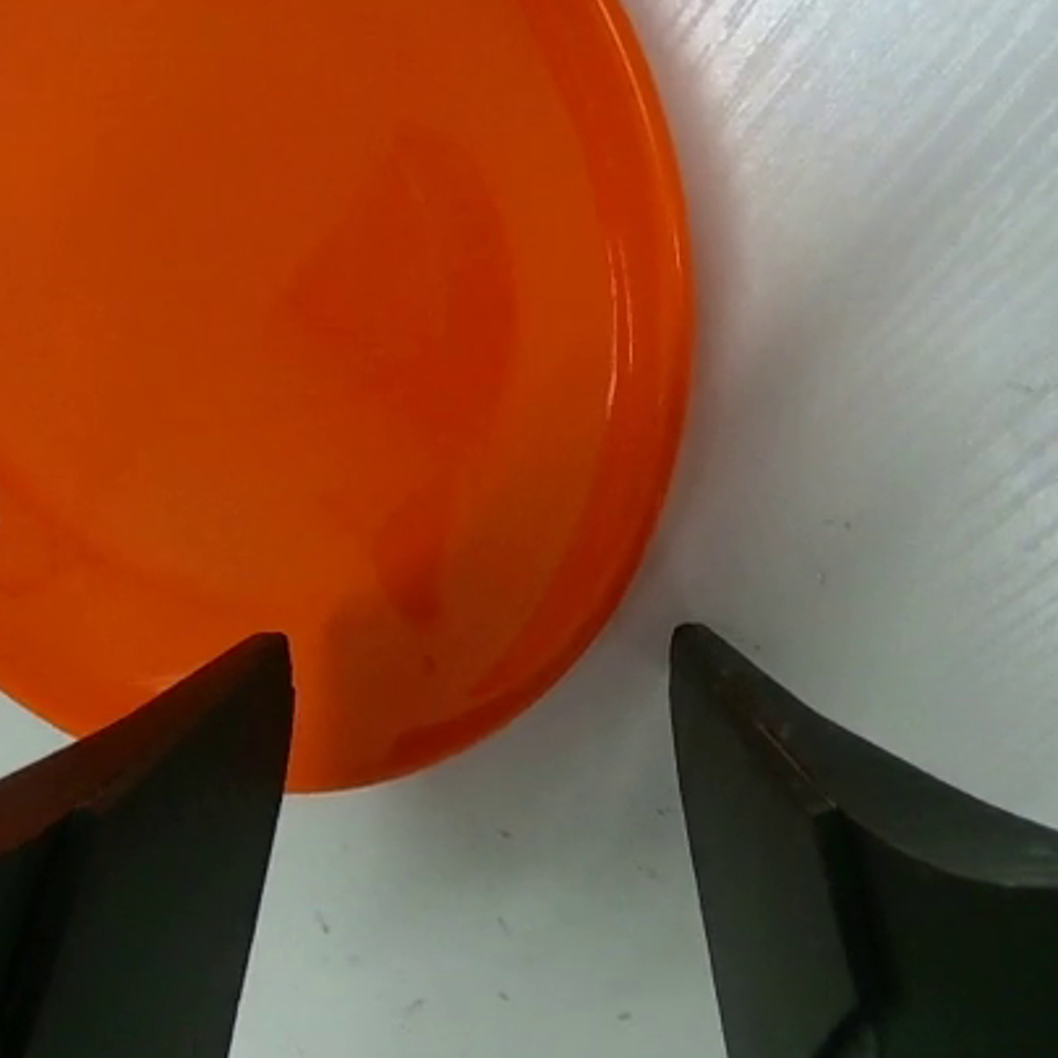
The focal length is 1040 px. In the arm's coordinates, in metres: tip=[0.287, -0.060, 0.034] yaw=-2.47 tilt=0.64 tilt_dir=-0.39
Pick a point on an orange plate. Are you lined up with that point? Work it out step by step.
Orange plate: pixel (207, 241)
Spot straight below the gripper: (489, 640)
Gap right in the image ≈ -0.041 m
Gap up in the image ≈ 0.057 m
Image right, in the arm's axes = (cos(yaw), sin(yaw)) = (cos(-2.47), sin(-2.47)) = (-0.783, -0.622)
Image up, in the arm's axes = (-sin(yaw), cos(yaw)) = (0.622, -0.783)
Move = gap right * image right + gap up * image up = -0.041 * (-0.783, -0.622) + 0.057 * (0.622, -0.783) = (0.068, -0.019) m
Target = tip + move = (0.287, -0.060) + (0.068, -0.019) = (0.355, -0.079) m
Length of the move = sqrt(0.068^2 + (-0.019)^2) = 0.071 m
Lined up (within 0.02 m)? 0.071 >= 0.02, so no
